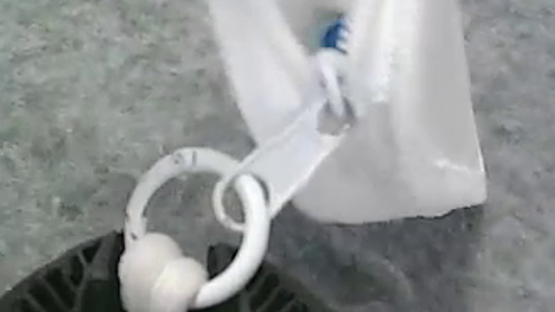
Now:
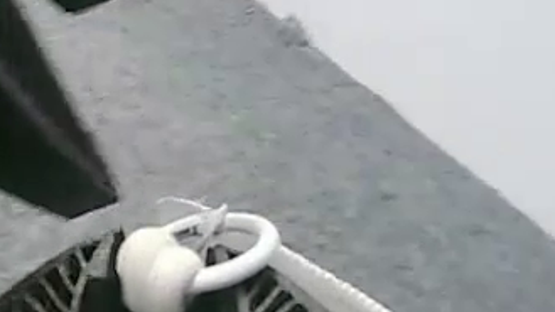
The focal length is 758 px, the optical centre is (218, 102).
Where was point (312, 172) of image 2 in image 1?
out of view
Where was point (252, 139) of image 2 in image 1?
out of view
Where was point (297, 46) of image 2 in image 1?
out of view
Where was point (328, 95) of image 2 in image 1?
out of view
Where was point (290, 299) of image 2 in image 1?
on the gripper
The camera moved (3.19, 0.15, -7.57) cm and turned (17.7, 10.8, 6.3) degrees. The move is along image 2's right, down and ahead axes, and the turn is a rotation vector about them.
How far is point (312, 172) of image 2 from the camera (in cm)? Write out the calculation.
Same point in image 1: out of view, so can't triangulate
Depth by eye ≈ 49.9 cm
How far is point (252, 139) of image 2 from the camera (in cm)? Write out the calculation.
Same point in image 1: out of view, so can't triangulate
Depth by eye ≈ 51.1 cm
